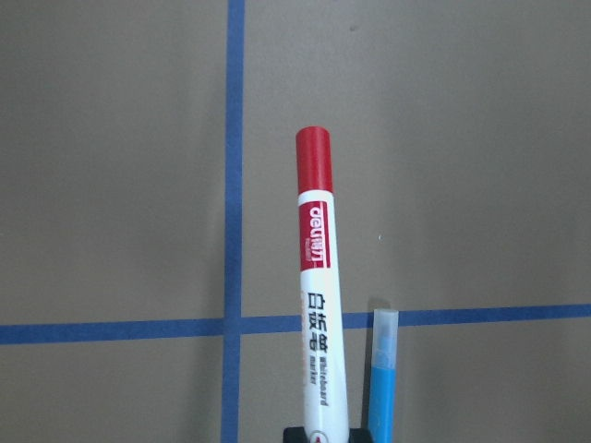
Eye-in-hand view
- viewer distance to the point at (85,322): 9.0 inches.
- depth of the point at (405,19): 11.2 inches.
- real distance the point at (405,19) to the point at (273,314): 8.3 inches.
- the point at (519,399) camera range: 12.1 inches.
